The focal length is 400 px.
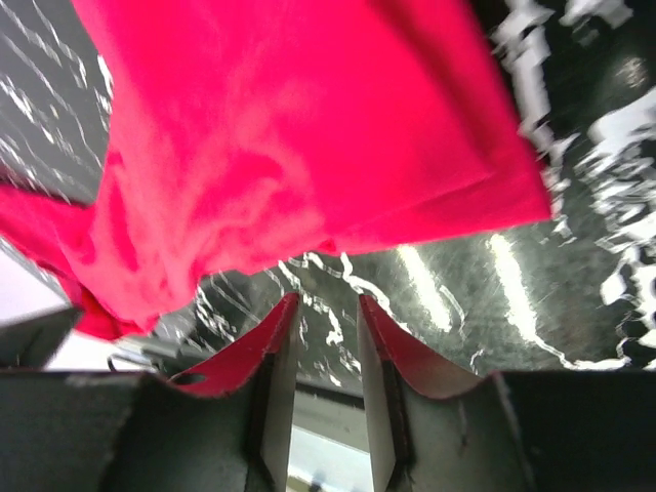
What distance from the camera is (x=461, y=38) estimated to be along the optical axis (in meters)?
0.101

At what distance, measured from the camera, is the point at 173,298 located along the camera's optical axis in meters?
0.323

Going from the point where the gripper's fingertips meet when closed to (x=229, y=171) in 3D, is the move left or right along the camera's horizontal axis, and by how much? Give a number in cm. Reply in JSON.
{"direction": "left", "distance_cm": 4.2}

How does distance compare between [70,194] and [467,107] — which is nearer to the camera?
[467,107]

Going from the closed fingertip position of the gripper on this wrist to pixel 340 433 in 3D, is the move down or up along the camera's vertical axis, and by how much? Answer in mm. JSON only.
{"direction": "down", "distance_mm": 194}

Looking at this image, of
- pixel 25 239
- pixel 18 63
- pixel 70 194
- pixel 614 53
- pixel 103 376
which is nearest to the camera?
pixel 103 376

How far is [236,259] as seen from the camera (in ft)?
0.707

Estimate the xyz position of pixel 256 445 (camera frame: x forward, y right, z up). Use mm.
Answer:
(68, -13, -33)

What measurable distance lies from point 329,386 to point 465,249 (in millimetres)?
257

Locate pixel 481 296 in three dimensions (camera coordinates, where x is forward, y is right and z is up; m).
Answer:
(0.185, 0.069, -0.021)

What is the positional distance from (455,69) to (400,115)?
20mm

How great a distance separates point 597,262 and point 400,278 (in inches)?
3.42

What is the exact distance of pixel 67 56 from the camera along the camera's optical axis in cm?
20.2

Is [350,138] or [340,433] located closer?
[350,138]

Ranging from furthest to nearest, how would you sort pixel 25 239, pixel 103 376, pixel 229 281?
1. pixel 25 239
2. pixel 229 281
3. pixel 103 376

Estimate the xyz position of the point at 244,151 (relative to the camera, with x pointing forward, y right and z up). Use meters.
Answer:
(0.162, -0.035, 0.040)

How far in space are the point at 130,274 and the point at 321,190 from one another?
205mm

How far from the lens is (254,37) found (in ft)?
0.425

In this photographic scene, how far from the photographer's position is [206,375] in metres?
0.076

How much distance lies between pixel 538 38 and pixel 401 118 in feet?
0.130

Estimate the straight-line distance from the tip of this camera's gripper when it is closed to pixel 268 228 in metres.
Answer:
0.055

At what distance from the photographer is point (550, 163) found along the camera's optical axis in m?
0.124

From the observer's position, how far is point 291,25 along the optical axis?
0.393ft

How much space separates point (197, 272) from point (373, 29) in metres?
0.191

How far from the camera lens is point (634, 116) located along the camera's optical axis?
0.105 metres

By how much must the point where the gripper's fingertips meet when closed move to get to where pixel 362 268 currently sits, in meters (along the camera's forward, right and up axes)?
(0.064, 0.018, 0.010)

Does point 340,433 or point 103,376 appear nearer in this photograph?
point 103,376
